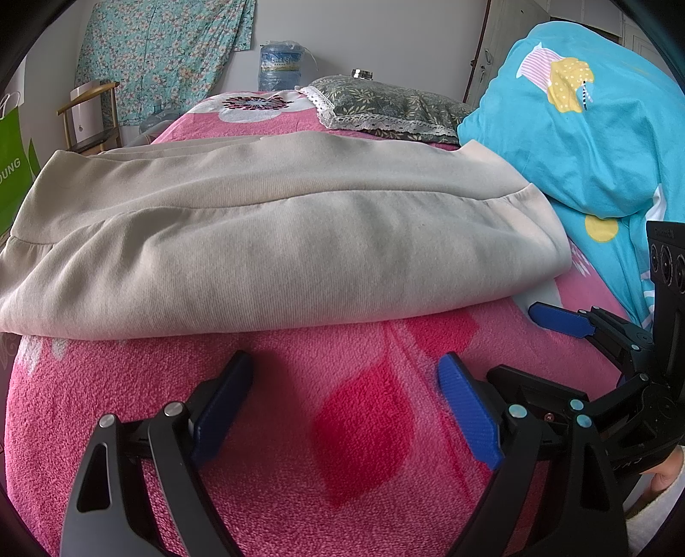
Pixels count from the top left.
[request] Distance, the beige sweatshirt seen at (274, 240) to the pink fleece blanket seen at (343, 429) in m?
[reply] 0.079
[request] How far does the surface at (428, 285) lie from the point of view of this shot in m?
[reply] 0.112
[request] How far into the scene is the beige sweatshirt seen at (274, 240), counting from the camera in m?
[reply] 0.097
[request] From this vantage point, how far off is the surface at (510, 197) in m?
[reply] 0.202
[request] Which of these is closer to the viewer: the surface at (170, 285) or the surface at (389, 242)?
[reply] surface at (170, 285)
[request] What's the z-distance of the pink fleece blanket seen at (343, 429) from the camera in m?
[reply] 0.094
